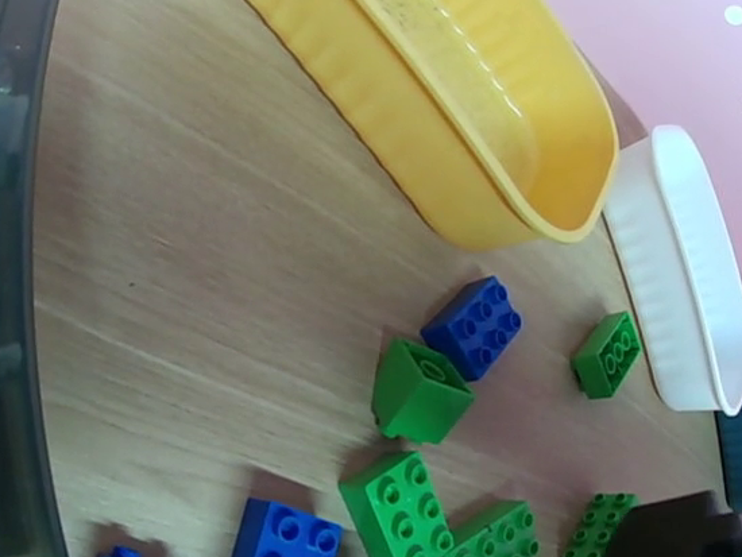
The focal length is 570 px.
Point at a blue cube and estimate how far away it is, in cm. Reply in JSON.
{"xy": [478, 324], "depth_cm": 26.8}
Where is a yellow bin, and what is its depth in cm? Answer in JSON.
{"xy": [452, 60], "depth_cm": 31.8}
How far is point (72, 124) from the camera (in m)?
0.174
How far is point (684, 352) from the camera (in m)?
0.393
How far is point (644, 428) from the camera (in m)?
0.411
